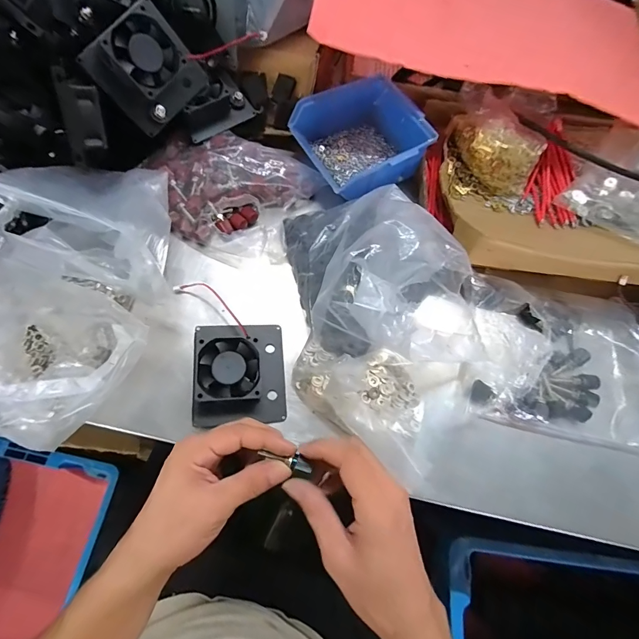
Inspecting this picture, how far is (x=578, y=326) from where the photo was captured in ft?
1.363

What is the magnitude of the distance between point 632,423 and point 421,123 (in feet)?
1.245

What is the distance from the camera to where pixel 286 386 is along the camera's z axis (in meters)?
0.373

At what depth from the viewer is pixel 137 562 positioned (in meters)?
0.254

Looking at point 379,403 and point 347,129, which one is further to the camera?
point 347,129

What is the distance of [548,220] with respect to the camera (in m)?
0.444

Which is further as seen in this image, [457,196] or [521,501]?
[457,196]

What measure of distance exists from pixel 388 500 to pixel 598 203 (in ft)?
1.398

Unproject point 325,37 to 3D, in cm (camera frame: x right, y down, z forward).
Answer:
(0.6, -29.8, 38.4)

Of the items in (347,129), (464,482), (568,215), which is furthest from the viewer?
(347,129)

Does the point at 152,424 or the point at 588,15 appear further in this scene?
the point at 588,15

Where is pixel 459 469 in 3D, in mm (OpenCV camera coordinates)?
(129, 140, 356)

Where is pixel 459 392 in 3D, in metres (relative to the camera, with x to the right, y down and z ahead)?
(0.141, 0.074, 0.386)

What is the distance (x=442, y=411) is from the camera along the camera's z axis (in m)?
0.385

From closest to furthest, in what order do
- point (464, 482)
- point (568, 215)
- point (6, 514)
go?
1. point (464, 482)
2. point (568, 215)
3. point (6, 514)

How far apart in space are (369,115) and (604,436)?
0.454m

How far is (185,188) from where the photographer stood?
421mm

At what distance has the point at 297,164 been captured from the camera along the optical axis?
435 millimetres

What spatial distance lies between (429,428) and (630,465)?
0.189 m

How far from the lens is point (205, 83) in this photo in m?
0.409

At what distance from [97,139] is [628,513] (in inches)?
24.95

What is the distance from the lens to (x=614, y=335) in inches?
16.10

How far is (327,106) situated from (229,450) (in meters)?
0.405
